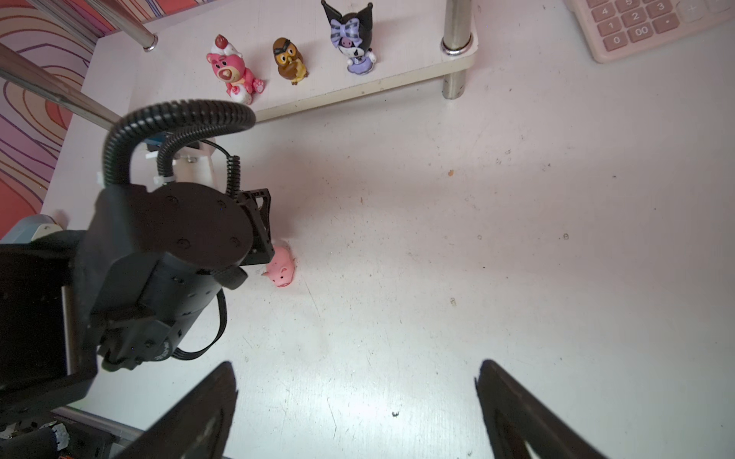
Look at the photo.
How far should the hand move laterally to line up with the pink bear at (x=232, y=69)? Left 14.6 centimetres.
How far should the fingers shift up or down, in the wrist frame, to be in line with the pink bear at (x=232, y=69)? Up 10.9 centimetres.
